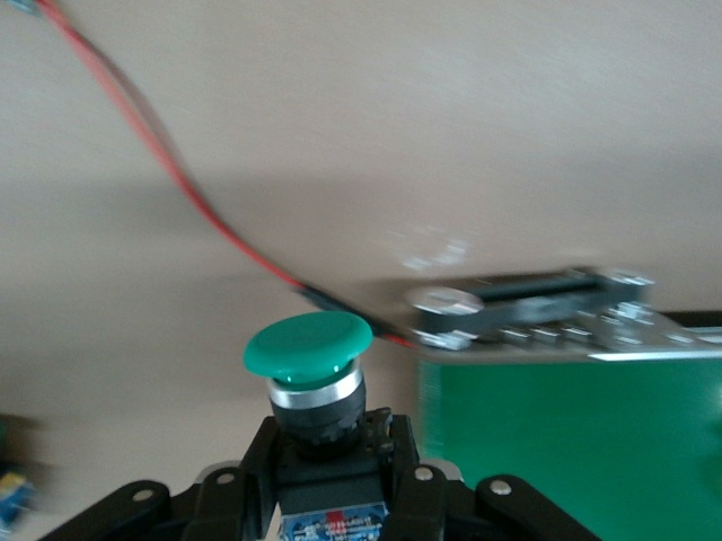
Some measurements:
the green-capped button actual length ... 0.037 metres
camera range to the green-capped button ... 0.123 metres
